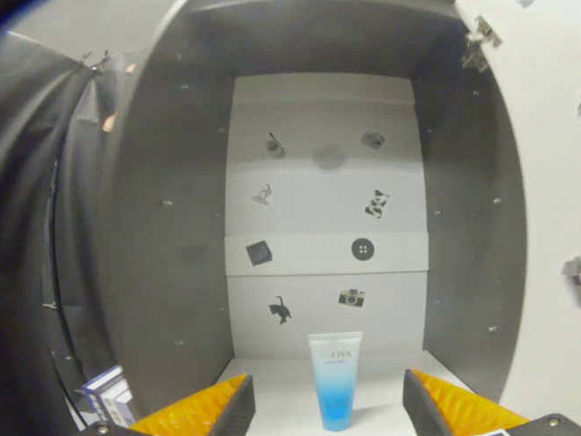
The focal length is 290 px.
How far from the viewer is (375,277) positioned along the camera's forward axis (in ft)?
1.47

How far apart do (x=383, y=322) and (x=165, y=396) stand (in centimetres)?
36.0

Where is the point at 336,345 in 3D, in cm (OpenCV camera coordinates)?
(3.9, 12.9, 23.3)

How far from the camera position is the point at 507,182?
0.23m

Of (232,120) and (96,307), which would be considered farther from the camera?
(96,307)

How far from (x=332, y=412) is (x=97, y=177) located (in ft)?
2.74

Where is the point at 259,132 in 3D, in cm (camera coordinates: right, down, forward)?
(-5.9, -18.0, 51.1)

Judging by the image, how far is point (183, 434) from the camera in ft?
0.23

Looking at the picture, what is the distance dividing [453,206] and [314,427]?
1.207 feet

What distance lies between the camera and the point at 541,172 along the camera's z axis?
0.17m

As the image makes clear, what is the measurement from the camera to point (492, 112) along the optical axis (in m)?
0.24

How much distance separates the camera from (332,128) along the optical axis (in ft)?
1.66

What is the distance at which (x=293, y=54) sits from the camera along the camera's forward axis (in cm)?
43.5

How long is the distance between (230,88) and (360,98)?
0.812 feet

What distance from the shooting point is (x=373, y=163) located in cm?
48.9

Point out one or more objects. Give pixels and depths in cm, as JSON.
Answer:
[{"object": "small box", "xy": [106, 395], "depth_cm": 35.8}, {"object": "cabinet", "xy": [173, 227], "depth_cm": 30.0}, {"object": "white shelf", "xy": [288, 435], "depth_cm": 21.1}, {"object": "small tube", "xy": [335, 380], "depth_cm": 22.4}]

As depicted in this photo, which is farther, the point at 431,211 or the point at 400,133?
the point at 400,133

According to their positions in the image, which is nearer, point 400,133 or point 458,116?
point 458,116
